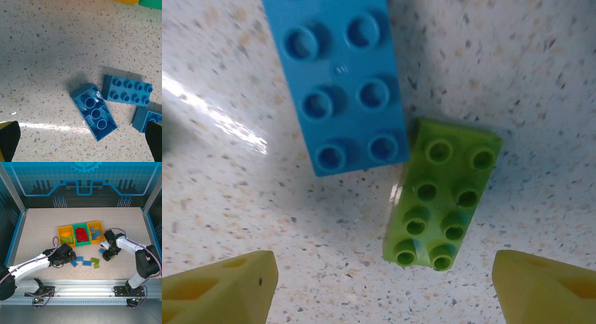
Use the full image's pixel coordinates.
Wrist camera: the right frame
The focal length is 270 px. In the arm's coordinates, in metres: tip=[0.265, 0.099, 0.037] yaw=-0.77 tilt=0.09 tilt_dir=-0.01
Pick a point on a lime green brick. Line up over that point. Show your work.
Lime green brick: at (443, 192)
Where the gripper would land: (379, 218)
Gap right in the picture ≈ 0.024 m
Gap up in the picture ≈ 0.018 m
Picture right, in the arm's axes = (cos(yaw), sin(yaw)) = (cos(-0.77), sin(-0.77)) = (0.718, -0.696)
Picture up, in the arm's axes = (-sin(yaw), cos(yaw)) = (0.696, 0.718)
Move = gap right × picture right + gap up × picture up = 0.024 × (0.718, -0.696) + 0.018 × (0.696, 0.718) = (0.030, -0.004) m
Target = tip + move = (0.265, 0.099) + (0.030, -0.004) = (0.295, 0.095) m
Length of the move = √(0.030² + (-0.004)²) = 0.030 m
Lined up before the move (within 0.02 m)? 0.030 ≥ 0.02, so no
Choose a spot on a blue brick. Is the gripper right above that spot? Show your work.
Blue brick: at (342, 88)
Where the gripper would land: (379, 218)
Gap right in the picture ≈ -0.011 m
Gap up in the picture ≈ 0.059 m
Picture right, in the arm's axes = (cos(yaw), sin(yaw)) = (cos(-0.77), sin(-0.77)) = (0.718, -0.696)
Picture up, in the arm's axes = (-sin(yaw), cos(yaw)) = (0.696, 0.718)
Move = gap right × picture right + gap up × picture up = -0.011 × (0.718, -0.696) + 0.059 × (0.696, 0.718) = (0.033, 0.050) m
Target = tip + move = (0.265, 0.099) + (0.033, 0.050) = (0.298, 0.149) m
Length of the move = √(0.033² + 0.050²) = 0.060 m
Lined up (within 0.02 m)? 0.060 ≥ 0.02, so no
